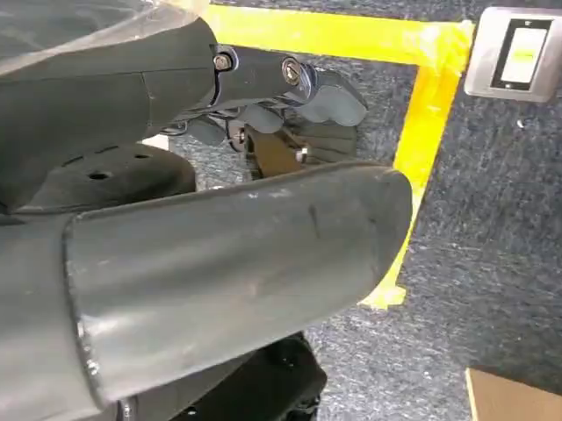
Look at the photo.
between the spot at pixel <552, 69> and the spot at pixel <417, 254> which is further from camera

spot at pixel <417, 254>

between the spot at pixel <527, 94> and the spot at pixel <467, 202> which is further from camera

spot at pixel <467, 202>

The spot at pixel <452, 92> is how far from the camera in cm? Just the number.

64.4

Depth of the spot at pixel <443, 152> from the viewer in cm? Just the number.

68.6

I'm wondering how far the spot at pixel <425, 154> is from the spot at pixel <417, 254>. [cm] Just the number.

20.6

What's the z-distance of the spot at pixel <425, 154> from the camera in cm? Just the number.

69.4

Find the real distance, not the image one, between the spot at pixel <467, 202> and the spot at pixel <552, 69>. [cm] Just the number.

24.2

